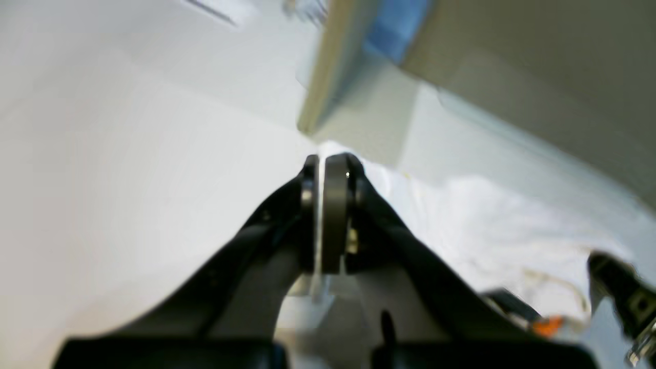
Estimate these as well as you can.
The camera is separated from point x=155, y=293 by 26.8 centimetres.
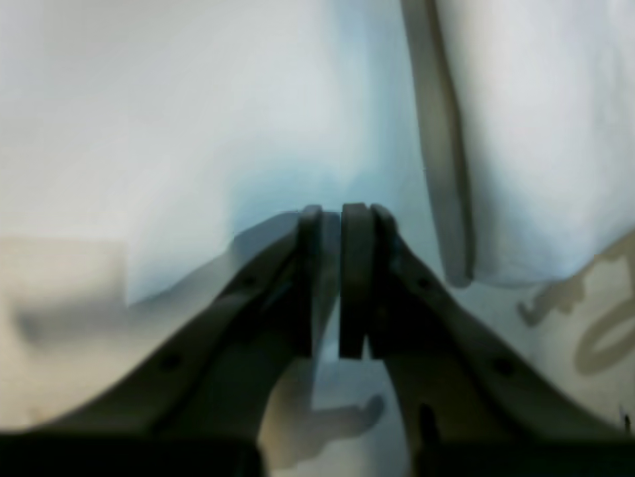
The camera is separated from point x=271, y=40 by 11.7 centimetres.
